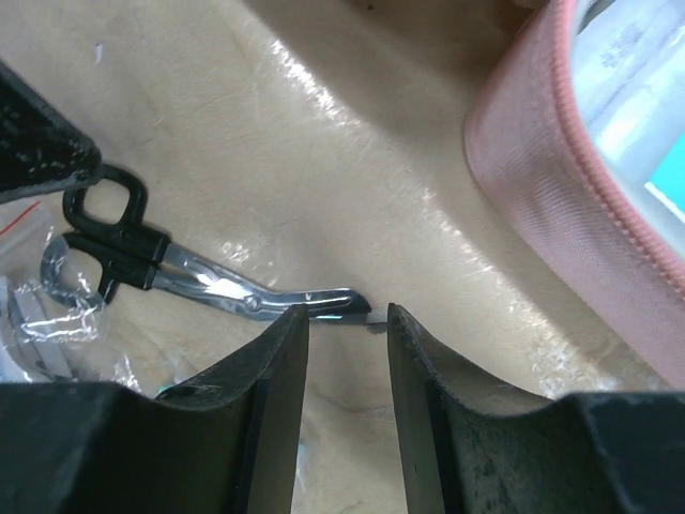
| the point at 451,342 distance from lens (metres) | 0.176 |
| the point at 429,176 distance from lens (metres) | 0.171 |
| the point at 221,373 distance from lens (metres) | 0.085 |
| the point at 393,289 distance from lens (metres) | 0.175 |
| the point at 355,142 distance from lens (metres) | 0.172 |
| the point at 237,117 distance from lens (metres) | 0.173 |
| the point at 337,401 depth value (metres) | 0.179 |
